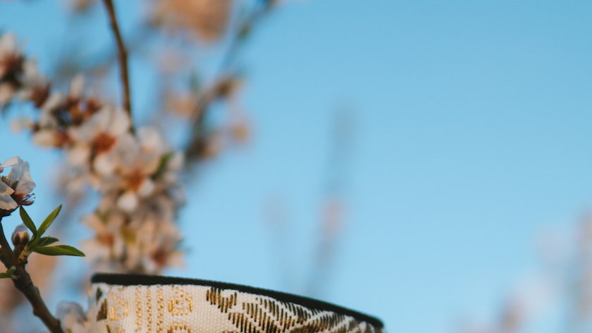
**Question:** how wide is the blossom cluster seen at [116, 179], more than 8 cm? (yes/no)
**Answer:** no

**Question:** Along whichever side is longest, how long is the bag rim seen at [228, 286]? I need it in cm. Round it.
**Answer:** 12

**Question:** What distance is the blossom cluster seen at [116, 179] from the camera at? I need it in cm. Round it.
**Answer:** 70

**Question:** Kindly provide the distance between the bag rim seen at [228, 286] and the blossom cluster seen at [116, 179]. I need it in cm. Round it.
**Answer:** 24

